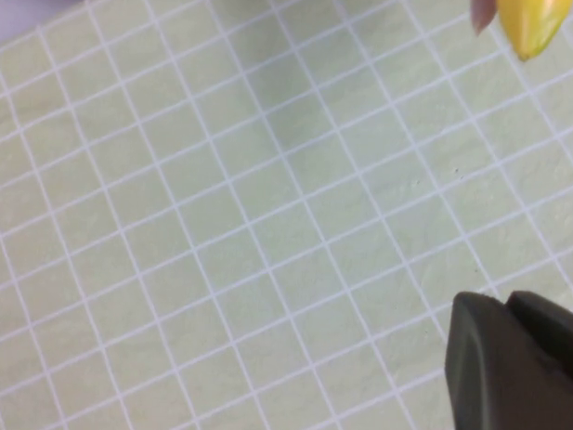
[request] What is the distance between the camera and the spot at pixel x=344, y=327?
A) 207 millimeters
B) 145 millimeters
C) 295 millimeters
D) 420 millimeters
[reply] D
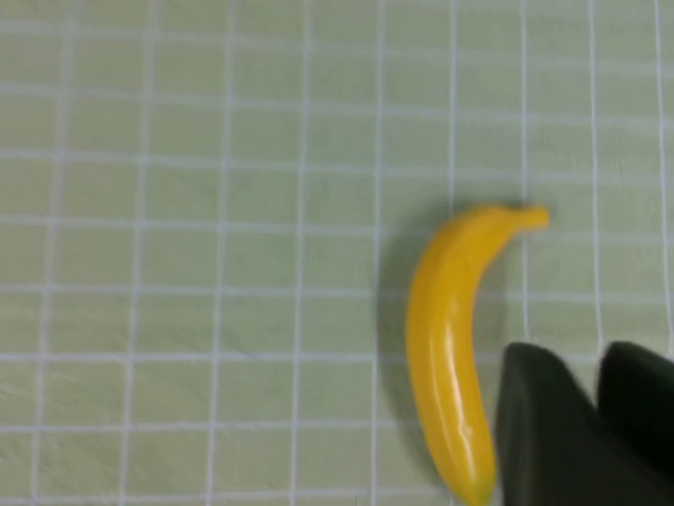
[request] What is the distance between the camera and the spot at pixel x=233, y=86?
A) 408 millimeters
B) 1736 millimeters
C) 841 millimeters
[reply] A
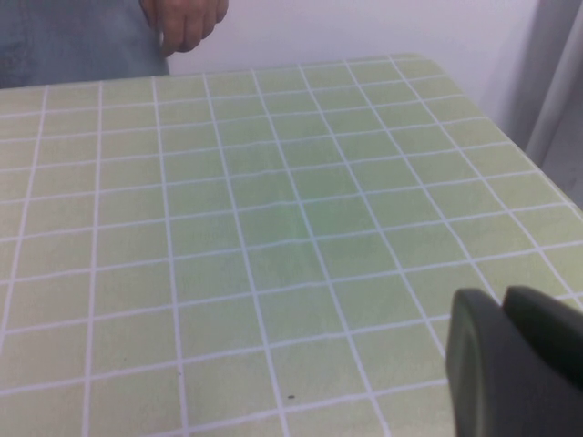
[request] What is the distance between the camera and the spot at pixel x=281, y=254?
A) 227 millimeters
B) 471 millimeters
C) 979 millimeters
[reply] B
